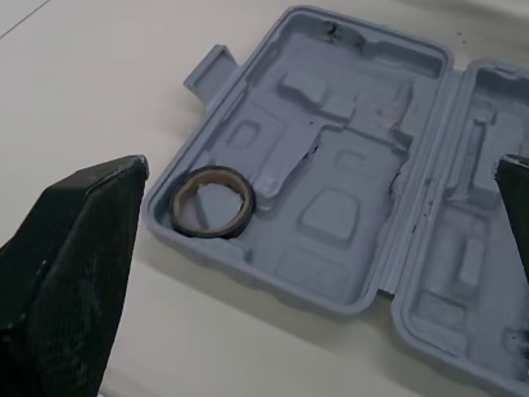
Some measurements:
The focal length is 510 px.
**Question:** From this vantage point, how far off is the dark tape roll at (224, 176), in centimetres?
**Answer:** 27.0 centimetres

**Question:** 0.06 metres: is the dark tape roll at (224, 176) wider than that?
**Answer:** no

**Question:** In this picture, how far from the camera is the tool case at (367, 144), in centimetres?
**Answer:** 29.7 centimetres

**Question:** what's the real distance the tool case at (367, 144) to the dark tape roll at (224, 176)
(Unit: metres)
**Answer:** 0.087 metres

